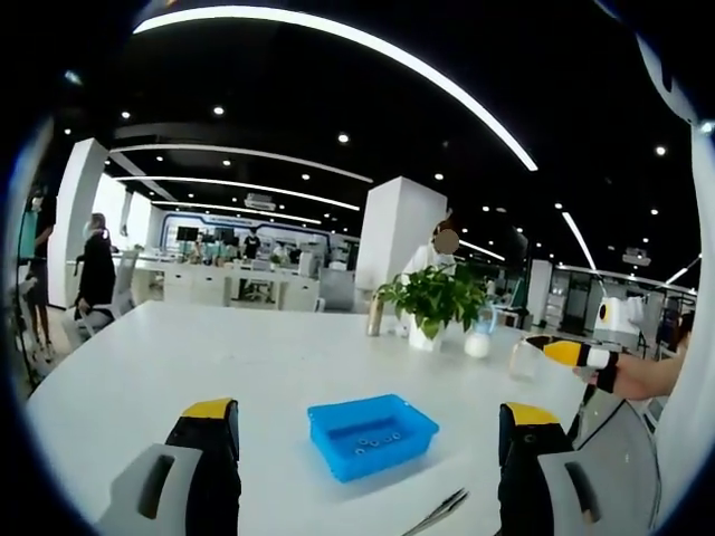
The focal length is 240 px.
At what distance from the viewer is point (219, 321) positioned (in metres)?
0.77

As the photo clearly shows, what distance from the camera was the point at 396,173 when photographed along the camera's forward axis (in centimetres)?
322.3

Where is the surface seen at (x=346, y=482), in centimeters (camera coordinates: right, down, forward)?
(-3.3, 25.3, 23.1)

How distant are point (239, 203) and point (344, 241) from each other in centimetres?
273.6

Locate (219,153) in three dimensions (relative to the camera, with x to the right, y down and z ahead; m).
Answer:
(-2.447, -2.189, 2.720)

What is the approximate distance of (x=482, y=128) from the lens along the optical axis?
182.9cm

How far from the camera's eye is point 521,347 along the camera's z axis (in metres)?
0.61

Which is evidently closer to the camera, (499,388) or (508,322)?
(499,388)

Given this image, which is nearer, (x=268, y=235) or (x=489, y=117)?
(x=489, y=117)

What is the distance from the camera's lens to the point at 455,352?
868 millimetres

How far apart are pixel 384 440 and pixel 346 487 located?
119 millimetres

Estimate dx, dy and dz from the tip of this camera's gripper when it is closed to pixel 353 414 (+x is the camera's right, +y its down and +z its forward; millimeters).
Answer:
(-33, 142, 225)

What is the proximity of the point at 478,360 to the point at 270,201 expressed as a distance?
17.436 feet

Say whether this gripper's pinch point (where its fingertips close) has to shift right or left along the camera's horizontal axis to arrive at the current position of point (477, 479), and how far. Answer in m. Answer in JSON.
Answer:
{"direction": "right", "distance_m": 0.153}

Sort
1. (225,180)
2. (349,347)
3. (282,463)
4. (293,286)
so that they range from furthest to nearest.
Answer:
(225,180) > (293,286) > (349,347) > (282,463)

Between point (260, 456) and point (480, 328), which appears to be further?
point (480, 328)

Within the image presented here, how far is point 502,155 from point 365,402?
9.741 ft

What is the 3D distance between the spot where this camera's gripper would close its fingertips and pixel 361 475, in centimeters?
22.9

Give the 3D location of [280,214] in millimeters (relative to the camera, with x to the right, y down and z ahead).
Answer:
(-2065, -1699, 4875)

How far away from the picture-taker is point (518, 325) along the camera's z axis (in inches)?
80.25

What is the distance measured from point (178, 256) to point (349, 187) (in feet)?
13.25

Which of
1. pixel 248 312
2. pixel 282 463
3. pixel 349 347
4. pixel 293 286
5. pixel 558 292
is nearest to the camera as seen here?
pixel 282 463

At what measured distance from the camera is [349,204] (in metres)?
4.80

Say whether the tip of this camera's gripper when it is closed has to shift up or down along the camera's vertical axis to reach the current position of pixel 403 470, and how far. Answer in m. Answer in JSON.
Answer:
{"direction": "down", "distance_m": 0.203}

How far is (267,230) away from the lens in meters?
4.87

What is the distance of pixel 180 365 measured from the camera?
0.39 m

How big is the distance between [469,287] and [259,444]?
2.504 feet
